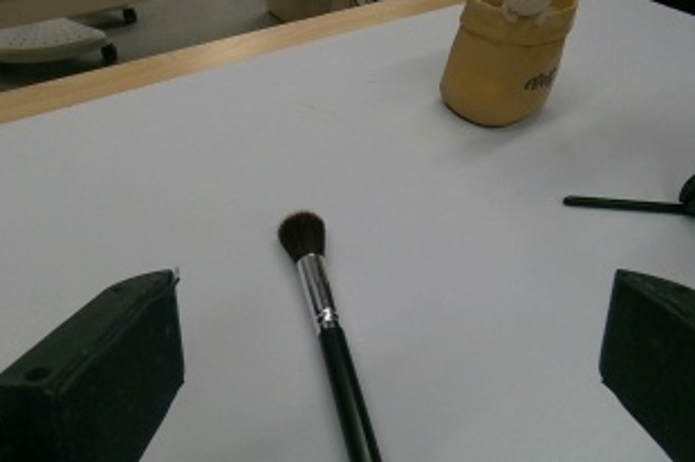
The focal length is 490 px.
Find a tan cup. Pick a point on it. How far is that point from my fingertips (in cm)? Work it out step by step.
Where the fingertips would meet: pixel (382, 296), depth ≈ 11.4 cm
Tan cup: pixel (507, 57), depth ≈ 31.7 cm
Forward = object depth - fingertip depth = 31.7 - 11.4 = 20.3 cm
Right of the fingertips ≈ 9.9 cm
Down from the fingertips ≈ -14.3 cm
Total distance = √(forward² + right² + down²) = √(20.3² + 9.9² + (-14.3)²) = 26.7 cm
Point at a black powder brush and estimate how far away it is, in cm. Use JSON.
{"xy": [332, 355], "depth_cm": 21.0}
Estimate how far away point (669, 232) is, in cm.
28.2
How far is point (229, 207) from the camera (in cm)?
28.8
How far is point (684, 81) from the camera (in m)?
0.411
